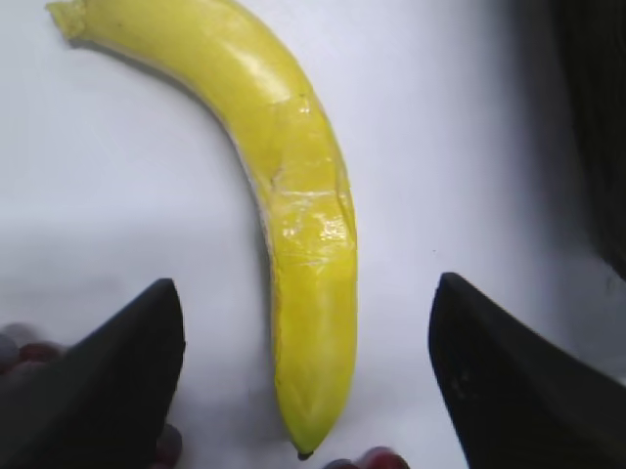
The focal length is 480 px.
Operator: Tell the distance of the fingers tips to the banana @ (294, 205). Measure in inches.
Robot: 1.7 in
